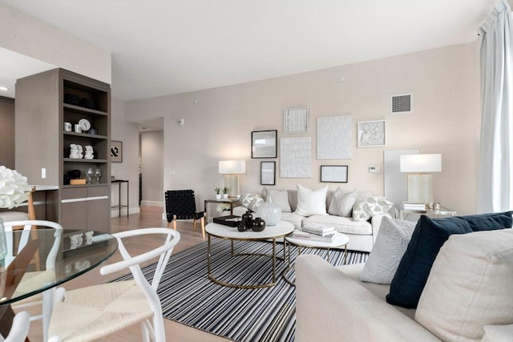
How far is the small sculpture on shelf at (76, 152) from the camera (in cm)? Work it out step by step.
Endpoints: (76, 144), (76, 158)
True span ≈ 21.0 cm
Apparent span = 158 - 144 = 14 px
Focal length ≈ 250 px
Distance from the camera = focal length × true span / apparent span = 250 × 21.0 / 14 = 375.0 cm
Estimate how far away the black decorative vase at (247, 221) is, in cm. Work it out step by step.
Endpoints: (247, 210), (247, 229)
True span ≈ 20.0 cm
Apparent span = 229 - 210 = 19 px
Distance from the camera = focal length × true span / apparent span = 250 × 20.0 / 19 = 263.2 cm
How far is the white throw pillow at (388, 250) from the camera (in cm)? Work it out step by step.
Endpoints: (400, 219), (375, 283)
True span ≈ 34.8 cm
Apparent span = √((400 - 375)² + (283 - 219)²) = 69 px
Distance from the camera = focal length × true span / apparent span = 250 × 34.8 / 69 = 126.1 cm
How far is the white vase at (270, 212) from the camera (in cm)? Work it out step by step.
Endpoints: (260, 203), (280, 221)
True span ≈ 29.9 cm
Apparent span = √((280 - 260)² + (221 - 203)²) = 27 px
Distance from the camera = focal length × true span / apparent span = 250 × 29.9 / 27 = 276.9 cm
